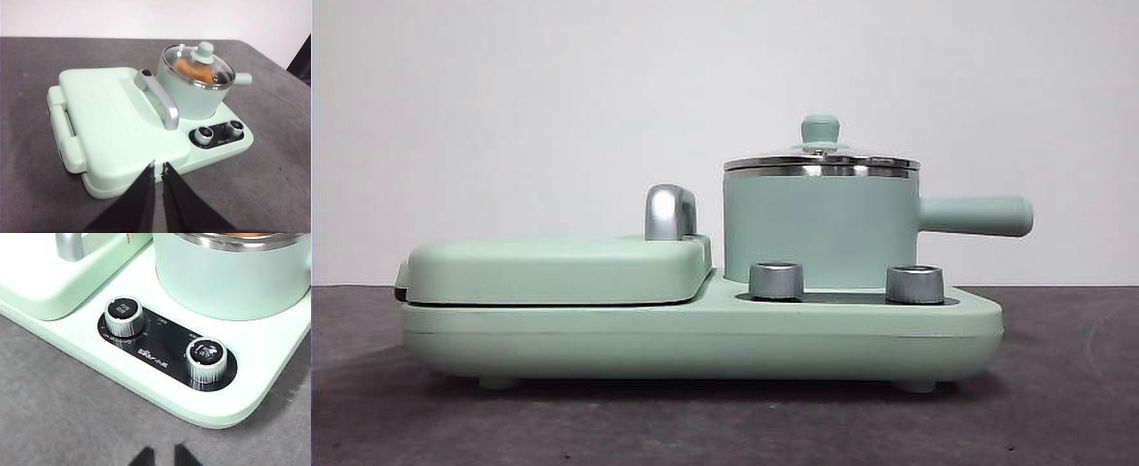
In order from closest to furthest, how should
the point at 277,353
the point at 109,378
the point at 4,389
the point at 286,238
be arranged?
the point at 286,238 < the point at 277,353 < the point at 109,378 < the point at 4,389

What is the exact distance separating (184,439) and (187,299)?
0.12 metres

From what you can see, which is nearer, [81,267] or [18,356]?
[81,267]

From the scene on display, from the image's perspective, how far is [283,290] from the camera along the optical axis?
36.6 cm

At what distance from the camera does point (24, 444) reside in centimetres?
38.5

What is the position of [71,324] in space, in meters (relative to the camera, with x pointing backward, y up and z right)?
(-0.394, 0.022, -0.075)

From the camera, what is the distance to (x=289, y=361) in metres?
0.42

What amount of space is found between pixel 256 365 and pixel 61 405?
18.1 centimetres

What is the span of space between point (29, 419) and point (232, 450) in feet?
0.60

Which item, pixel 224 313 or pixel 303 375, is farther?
pixel 303 375

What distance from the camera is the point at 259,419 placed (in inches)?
15.13

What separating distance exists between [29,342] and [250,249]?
0.25 m

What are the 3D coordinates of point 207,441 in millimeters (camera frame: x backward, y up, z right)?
(-375, -79, 45)

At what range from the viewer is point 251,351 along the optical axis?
36.5cm

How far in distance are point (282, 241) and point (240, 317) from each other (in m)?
0.08

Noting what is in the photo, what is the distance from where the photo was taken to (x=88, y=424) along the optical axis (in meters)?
0.39

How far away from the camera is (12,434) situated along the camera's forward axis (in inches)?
15.42

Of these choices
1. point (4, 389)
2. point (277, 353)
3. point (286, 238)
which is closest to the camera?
point (286, 238)

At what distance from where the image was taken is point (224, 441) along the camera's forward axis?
374mm

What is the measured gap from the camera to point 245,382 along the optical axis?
13.60 inches

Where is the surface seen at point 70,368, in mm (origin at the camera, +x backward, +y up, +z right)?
(-432, -19, -84)

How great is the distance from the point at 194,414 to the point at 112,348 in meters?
0.09

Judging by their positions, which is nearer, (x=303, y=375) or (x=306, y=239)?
(x=306, y=239)
